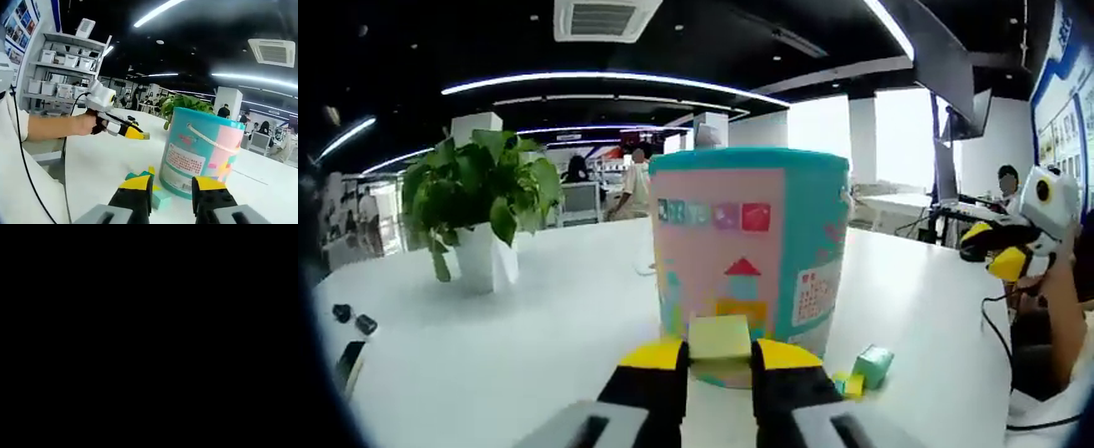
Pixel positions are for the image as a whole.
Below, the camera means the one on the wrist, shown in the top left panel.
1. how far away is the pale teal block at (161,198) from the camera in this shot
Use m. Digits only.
0.199
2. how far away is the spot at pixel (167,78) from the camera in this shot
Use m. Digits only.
6.169
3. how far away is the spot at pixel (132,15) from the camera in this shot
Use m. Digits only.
2.321
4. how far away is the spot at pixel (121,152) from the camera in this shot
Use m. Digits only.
0.443
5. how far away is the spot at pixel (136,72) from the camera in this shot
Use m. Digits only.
6.652
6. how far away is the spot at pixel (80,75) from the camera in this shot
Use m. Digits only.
2.298
